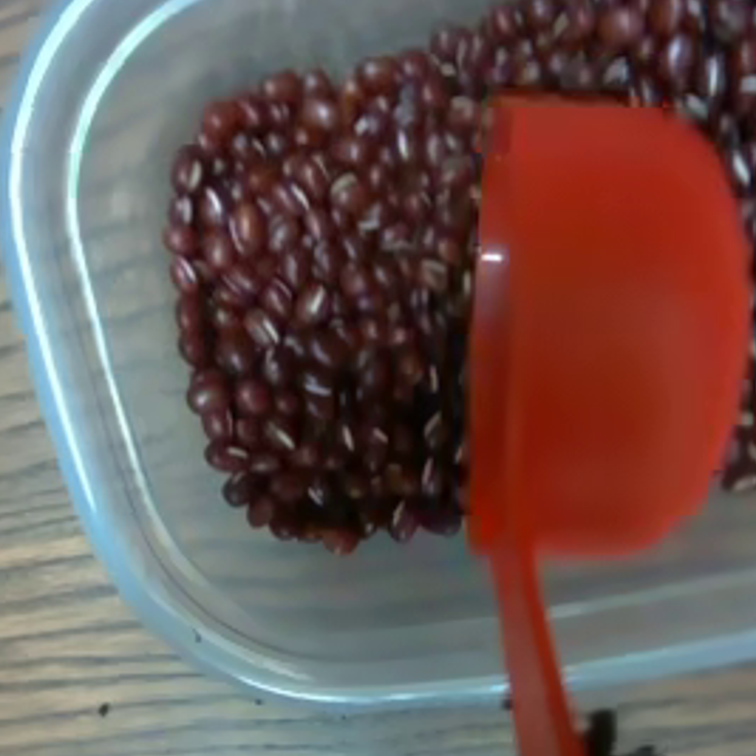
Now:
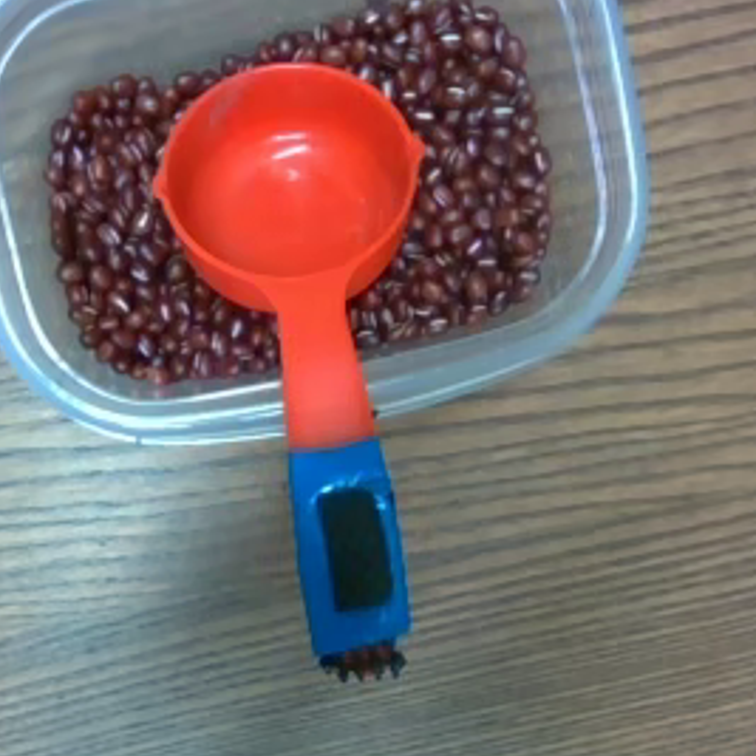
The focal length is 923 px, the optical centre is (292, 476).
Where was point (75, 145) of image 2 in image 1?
[208, 187]
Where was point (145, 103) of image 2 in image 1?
[315, 111]
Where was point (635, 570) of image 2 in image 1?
out of view
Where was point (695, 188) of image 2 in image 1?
out of view
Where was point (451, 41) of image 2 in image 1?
out of view
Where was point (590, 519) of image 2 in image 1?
out of view
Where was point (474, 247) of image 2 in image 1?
out of view
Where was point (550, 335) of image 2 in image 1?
out of view
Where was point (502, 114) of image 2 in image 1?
out of view
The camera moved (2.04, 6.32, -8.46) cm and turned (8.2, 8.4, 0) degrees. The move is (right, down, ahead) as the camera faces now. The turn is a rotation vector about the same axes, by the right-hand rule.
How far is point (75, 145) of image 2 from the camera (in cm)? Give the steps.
In image 1: (208, 187)
Lens distortion: small
With the camera's turn undone = (208, 187) rotated by (-8.2, -8.4, 0) degrees = (74, 322)
Parallax in y = 322 - 145 = 177 px
Pixels from centre = 322 - 476 = -154 px
Depth = (focal length * move down - pixels from centre * move ahead) / parallax = (923 * 6.32 - (-154) * (-8.46)) / 177 = (5833.36 - 1302.84) / 177 = 4530.52 / 177 = 25.6 cm
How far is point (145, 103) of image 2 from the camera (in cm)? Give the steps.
In image 1: (315, 111)
Lens distortion: small
With the camera's turn undone = (315, 111) rotated by (-8.2, -8.4, 0) degrees = (181, 255)
Parallax in y = 255 - 103 = 152 px
Pixels from centre = 255 - 476 = -221 px
Depth = (focal length * move down - pixels from centre * move ahead) / parallax = (923 * 6.32 - (-221) * (-8.46)) / 152 = (5833.36 - 1869.66) / 152 = 3963.7 / 152 = 26.1 cm
